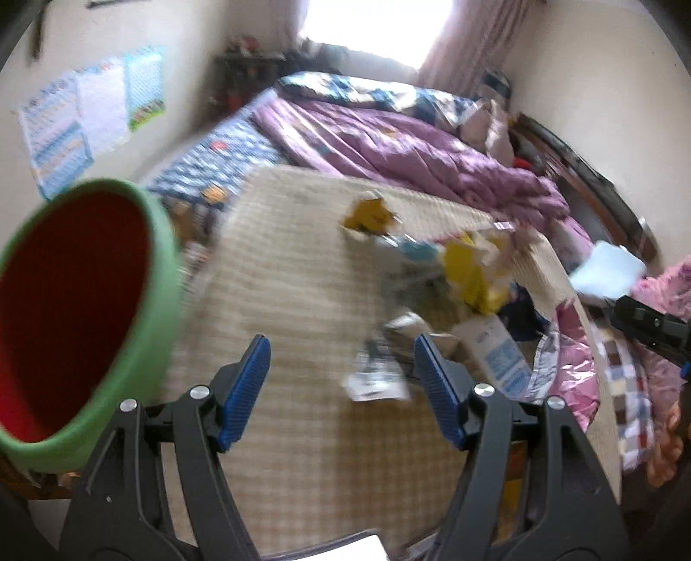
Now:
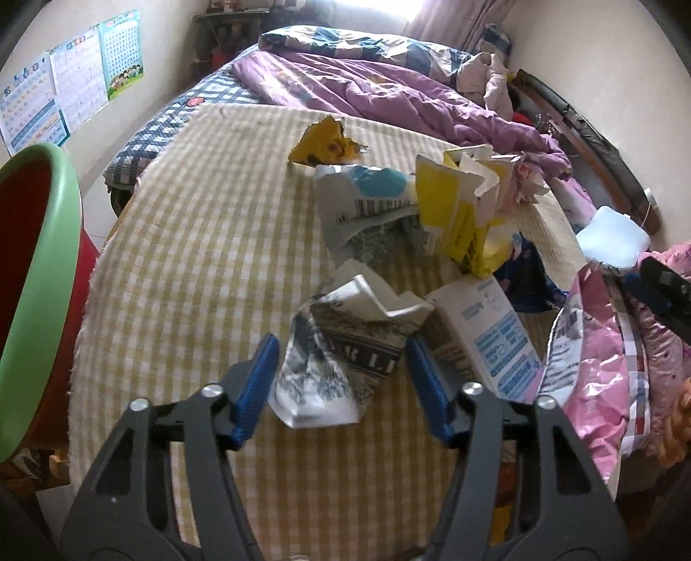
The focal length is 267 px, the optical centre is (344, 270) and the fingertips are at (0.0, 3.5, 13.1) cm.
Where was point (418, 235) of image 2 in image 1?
[442, 287]
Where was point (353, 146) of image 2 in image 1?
[389, 215]
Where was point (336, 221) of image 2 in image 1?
[388, 277]
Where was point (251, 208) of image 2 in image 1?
[317, 264]
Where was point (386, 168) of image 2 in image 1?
[425, 243]
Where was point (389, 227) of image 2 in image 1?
[425, 283]
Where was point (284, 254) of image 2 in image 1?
[348, 301]
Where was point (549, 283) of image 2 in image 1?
[539, 317]
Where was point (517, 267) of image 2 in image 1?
[514, 308]
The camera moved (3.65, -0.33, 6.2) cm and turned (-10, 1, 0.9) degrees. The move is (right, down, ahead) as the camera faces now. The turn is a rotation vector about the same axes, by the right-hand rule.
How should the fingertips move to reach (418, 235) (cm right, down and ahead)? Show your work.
In image 1: (442, 287)
Lens distortion: too large to triangulate
Depth by eye ≈ 15.8 cm
Right of the camera = (x - centre x) · depth / focal length = (418 - 344) · 15.8 / 267 = 4.4 cm
Down from the camera = (y - centre y) · depth / focal length = (235 - 270) · 15.8 / 267 = -2.1 cm
Offset = (right, down, depth) - fingertips = (4.4, -2.1, 15.8) - (0.0, 3.5, 13.1) = (4.4, -5.6, 2.7) cm
Between the fingers? no
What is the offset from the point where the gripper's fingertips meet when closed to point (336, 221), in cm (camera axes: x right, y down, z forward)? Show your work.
In image 1: (388, 277)
Lens distortion: small
Corrected for the turn = (388, 277) rotated by (10, -1, -0.9) degrees = (383, 229)
Shift in x = 383 - 336 = 47 px
Pixels from centre = 383 - 344 = 39 px
Depth = (focal length · move right - pixels from centre · move ahead) / shift = (267 · 3.65 - 39 · 6.2) / 47 = (974.55 - 241.8) / 47 = 732.75 / 47 = 15.6 cm
Right of the camera = (x - centre x) · depth / focal length = (336 - 344) · 15.6 / 267 = -0.5 cm
Down from the camera = (y - centre y) · depth / focal length = (221 - 270) · 15.6 / 267 = -2.9 cm
Offset = (right, down, depth) - fingertips = (-0.5, -2.9, 15.6) - (0.0, 3.5, 13.1) = (-0.5, -6.4, 2.5) cm
Between the fingers? no
